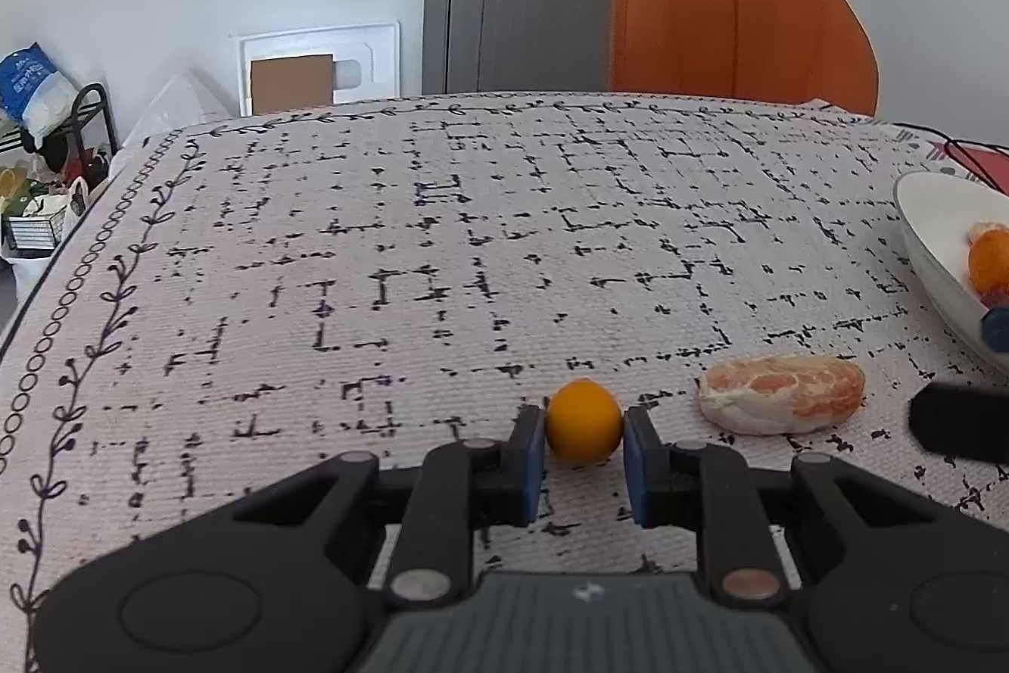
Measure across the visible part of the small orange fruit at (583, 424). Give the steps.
Real span ≈ 2.4 cm
Edges: (583, 378), (583, 466)
Span in pixels = 466 − 378 = 88 px
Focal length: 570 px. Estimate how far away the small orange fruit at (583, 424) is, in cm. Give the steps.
Distance from the camera = focal length × real span / span in pixels = 570 × 2.4 / 88 = 15.5 cm
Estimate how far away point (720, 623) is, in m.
0.05
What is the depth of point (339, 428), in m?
0.16
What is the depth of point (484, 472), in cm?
10.0
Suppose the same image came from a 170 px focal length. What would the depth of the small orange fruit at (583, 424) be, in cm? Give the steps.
Distance from the camera = focal length × real span / span in pixels = 170 × 2.4 / 88 = 4.6 cm
